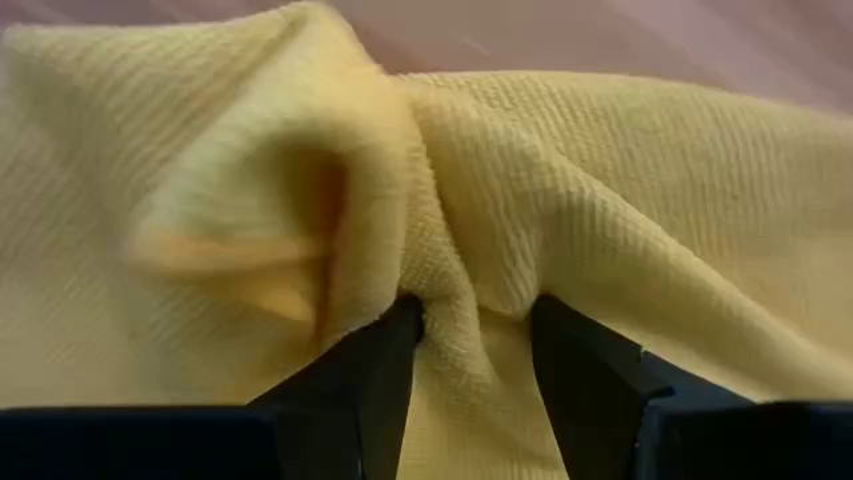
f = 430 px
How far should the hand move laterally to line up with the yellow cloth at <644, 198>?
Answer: right 1.5 in
